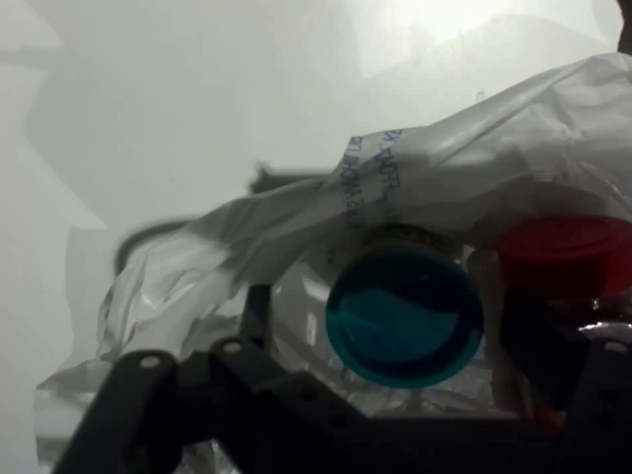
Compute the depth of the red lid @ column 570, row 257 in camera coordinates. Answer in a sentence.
The scene depth at the red lid @ column 570, row 257 is 6.1 inches.
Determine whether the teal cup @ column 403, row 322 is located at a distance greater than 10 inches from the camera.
No.
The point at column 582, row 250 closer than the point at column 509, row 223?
Yes.
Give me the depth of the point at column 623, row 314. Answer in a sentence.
The point at column 623, row 314 has a depth from the camera of 6.2 inches.
